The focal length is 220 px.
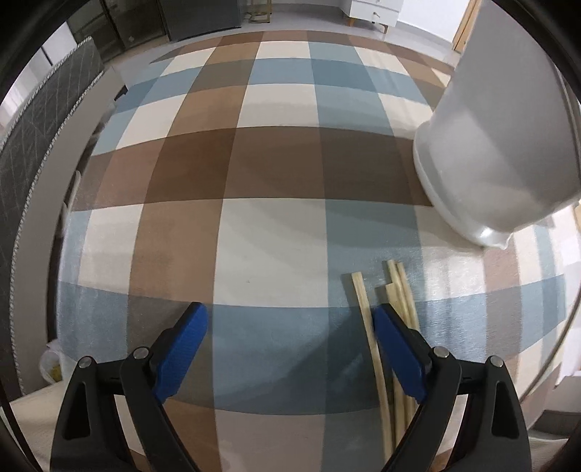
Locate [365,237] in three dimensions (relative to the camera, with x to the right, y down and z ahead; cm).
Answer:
(4.5, -0.6, 12.6)

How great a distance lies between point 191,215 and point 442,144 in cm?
15.9

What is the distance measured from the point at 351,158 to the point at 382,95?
10.2 cm

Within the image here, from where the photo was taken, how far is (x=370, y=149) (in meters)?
0.145

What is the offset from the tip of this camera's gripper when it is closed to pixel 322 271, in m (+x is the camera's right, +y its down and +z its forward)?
(0.018, -0.022, -0.010)

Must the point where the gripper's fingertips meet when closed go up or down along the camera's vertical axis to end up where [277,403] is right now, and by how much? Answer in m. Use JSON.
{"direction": "down", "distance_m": 0.050}

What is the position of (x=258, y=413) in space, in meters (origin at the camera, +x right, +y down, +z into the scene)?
(-0.017, 0.092, 0.099)

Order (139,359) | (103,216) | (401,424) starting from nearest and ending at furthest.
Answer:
(139,359) < (401,424) < (103,216)

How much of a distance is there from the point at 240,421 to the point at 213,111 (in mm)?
224

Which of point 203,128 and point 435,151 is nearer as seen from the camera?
point 435,151

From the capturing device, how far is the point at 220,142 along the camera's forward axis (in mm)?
145

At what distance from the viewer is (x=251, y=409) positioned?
0.326 ft

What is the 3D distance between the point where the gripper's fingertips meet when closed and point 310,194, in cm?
6.8

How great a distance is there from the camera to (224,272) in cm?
12.0

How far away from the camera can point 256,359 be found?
10.8cm

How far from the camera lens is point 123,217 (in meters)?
0.129

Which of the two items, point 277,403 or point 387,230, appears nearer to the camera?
point 277,403

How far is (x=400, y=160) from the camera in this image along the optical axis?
5.64 inches

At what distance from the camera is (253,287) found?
0.388 ft

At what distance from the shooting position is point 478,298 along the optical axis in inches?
4.54

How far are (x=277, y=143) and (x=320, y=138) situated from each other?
1.22 inches

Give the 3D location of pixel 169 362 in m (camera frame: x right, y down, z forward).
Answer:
(-0.046, 0.044, 0.068)

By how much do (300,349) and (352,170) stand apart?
0.374ft

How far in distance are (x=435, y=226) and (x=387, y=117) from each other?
10.2cm

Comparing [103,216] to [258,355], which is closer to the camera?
[258,355]

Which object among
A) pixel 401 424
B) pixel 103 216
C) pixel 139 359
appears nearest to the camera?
pixel 139 359

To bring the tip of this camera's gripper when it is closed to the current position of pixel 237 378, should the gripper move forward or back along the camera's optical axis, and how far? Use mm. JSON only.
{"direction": "back", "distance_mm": 26}
